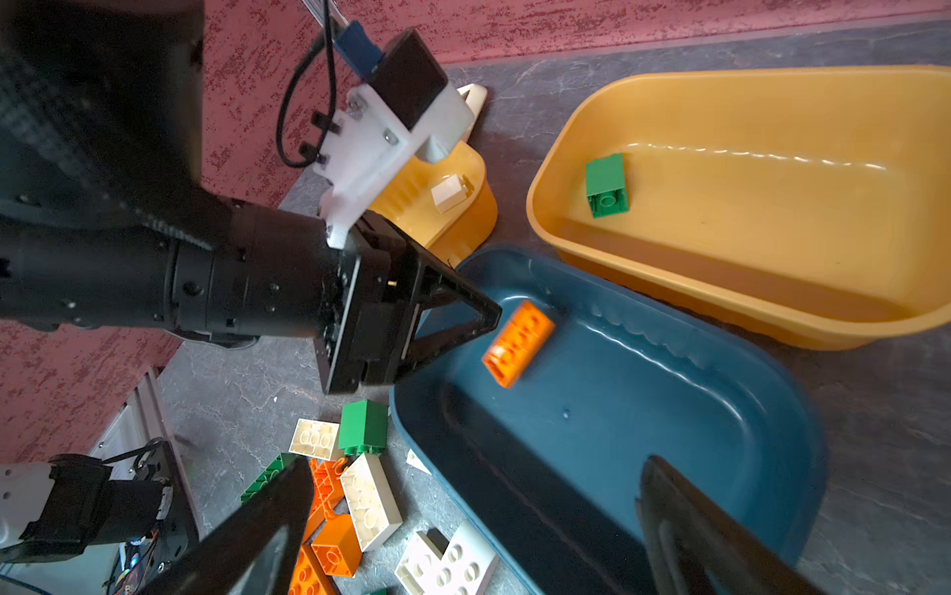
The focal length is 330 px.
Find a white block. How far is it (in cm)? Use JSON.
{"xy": [374, 513], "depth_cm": 28.0}
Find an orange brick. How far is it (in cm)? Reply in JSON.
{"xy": [526, 331], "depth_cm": 27.7}
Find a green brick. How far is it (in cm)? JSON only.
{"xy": [606, 182], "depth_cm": 29.2}
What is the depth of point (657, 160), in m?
0.31
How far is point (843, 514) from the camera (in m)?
0.18
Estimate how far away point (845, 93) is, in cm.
21.3
